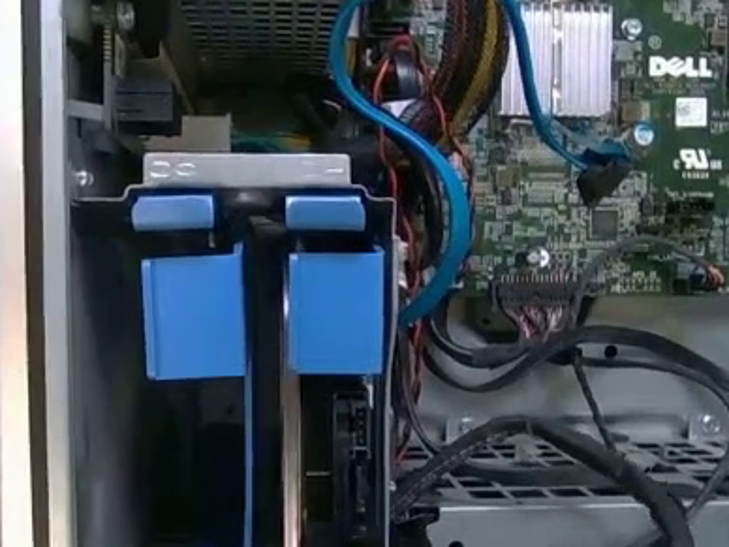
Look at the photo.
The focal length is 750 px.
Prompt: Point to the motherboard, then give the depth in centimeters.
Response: x=682, y=145, 31.8 centimetres

